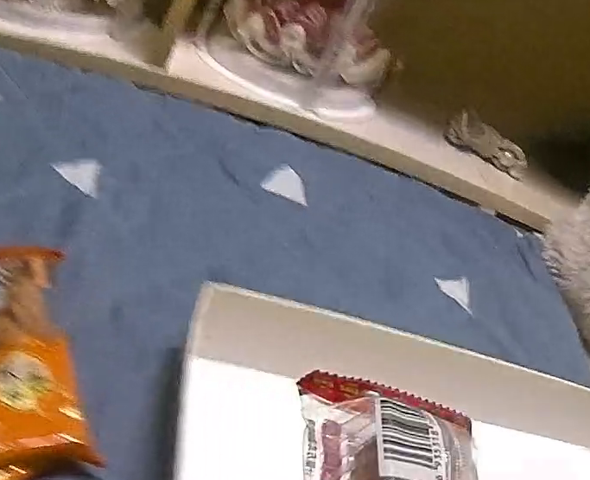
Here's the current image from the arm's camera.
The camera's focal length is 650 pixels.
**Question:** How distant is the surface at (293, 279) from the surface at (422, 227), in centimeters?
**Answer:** 16.2 centimeters

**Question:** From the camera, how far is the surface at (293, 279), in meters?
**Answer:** 0.429 meters

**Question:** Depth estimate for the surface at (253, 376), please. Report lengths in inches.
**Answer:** 14.0 inches

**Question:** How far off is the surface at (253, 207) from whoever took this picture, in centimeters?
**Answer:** 47.1 centimeters

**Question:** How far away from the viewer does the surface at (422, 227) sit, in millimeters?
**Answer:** 543 millimeters

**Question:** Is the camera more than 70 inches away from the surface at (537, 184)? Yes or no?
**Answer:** no

